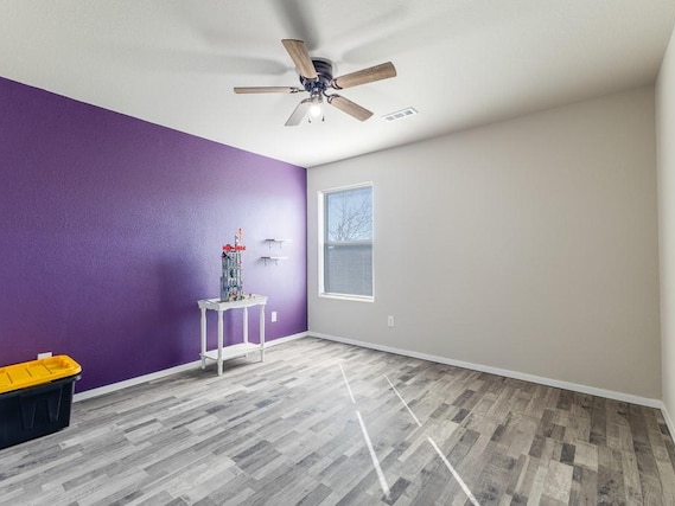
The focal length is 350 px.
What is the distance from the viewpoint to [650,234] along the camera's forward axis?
2776 mm

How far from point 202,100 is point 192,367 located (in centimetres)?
263

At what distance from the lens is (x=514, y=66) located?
249cm

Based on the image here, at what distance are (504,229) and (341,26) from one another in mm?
2392

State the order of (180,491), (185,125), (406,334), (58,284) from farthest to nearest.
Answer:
(406,334)
(185,125)
(58,284)
(180,491)

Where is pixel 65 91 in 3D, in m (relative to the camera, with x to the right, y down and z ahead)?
(-2.15, -1.28, 2.65)

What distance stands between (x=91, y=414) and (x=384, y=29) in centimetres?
335

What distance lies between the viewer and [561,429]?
241cm

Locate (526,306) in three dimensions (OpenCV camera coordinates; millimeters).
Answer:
(1746, 495, 3328)

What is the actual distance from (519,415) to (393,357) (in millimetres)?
1601

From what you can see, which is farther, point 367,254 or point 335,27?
point 367,254

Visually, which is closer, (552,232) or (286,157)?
(552,232)

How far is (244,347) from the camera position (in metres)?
3.79

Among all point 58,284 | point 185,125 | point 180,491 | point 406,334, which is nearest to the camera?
point 180,491

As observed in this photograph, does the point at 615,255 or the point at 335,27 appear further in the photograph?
the point at 615,255

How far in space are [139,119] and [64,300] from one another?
1.75 meters

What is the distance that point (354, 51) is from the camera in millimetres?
2271

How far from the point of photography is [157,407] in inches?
106

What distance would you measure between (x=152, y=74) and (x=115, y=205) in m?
1.26

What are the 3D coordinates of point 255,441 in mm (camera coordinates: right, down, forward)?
(-531, 1213, 2218)

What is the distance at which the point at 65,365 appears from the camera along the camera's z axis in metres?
2.44

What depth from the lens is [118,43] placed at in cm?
208

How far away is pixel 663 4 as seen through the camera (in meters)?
1.91
